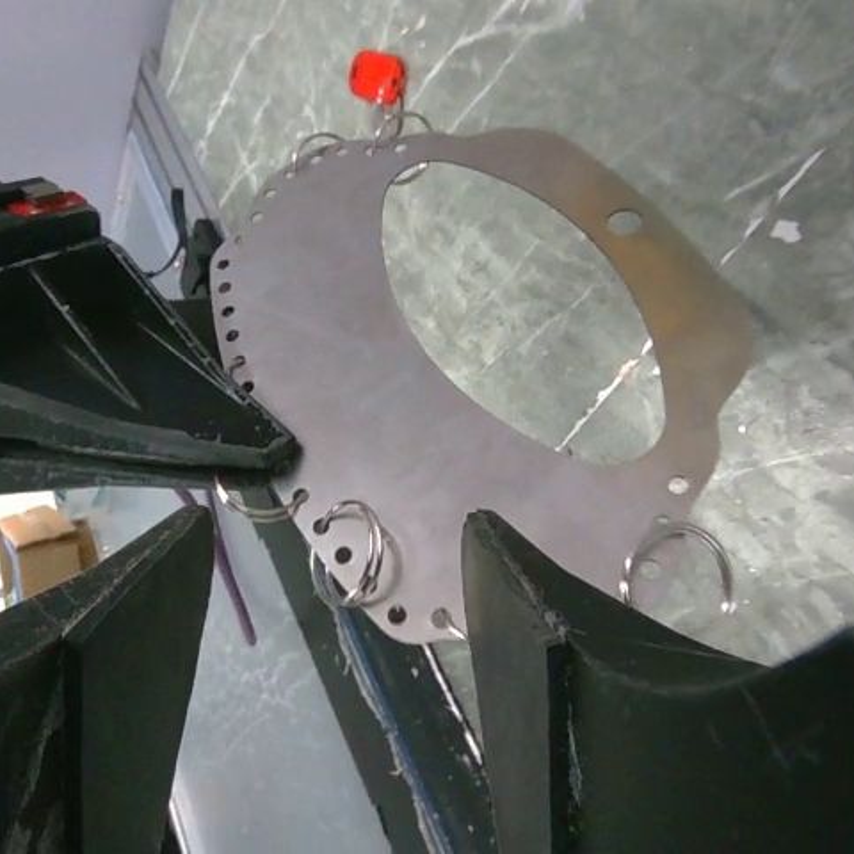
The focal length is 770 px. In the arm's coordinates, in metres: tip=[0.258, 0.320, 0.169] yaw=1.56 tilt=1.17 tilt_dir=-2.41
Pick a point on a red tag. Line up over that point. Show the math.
Red tag: at (378, 70)
Spot straight below the gripper: (524, 493)
Gap right in the picture ~ -0.209 m
Gap up in the picture ~ 0.163 m
Picture right, in the arm's axes = (cos(yaw), sin(yaw)) = (cos(1.56), sin(1.56)) = (0.011, 1.000)
Picture up, in the arm's axes = (-sin(yaw), cos(yaw)) = (-1.000, 0.011)
Move = gap right * picture right + gap up * picture up = -0.209 * (0.011, 1.000) + 0.163 * (-1.000, 0.011) = (-0.165, -0.207) m
Target = tip + move = (0.258, 0.320) + (-0.165, -0.207) = (0.093, 0.113) m
Distance to move = sqrt((-0.165)**2 + (-0.207)**2) = 0.265 m
Lined up before moving (within 0.02 m)? 0.265 >= 0.02, so no
